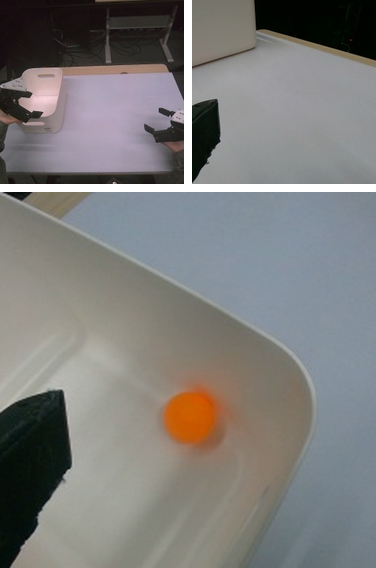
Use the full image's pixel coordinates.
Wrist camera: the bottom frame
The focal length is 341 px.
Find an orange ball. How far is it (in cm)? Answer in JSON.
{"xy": [190, 416], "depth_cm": 26.3}
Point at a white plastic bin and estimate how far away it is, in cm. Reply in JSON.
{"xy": [108, 310], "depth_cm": 25.1}
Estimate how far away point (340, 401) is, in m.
0.30
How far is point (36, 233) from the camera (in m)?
0.21
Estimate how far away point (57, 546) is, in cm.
25.8
